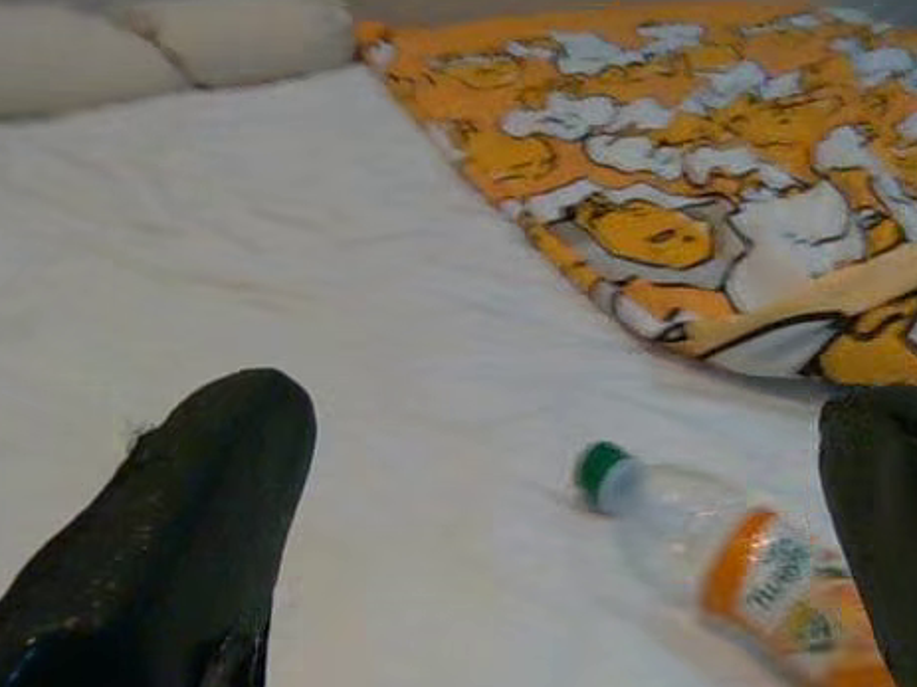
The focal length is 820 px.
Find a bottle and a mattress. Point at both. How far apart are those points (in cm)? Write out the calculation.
Bottle: at (719, 557), depth ≈ 35.9 cm
Mattress: at (478, 672), depth ≈ 35.7 cm
Gap in the image plane ≈ 11.6 cm
Depth gap = 35.9 − 35.7 = 0.2 cm
Total distance = √(gap in the image plane² + depth gap²) = √(11.6² + 0.2²) = 11.6 cm
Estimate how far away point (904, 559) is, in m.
0.084
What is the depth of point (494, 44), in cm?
119.9
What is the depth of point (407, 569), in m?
0.405
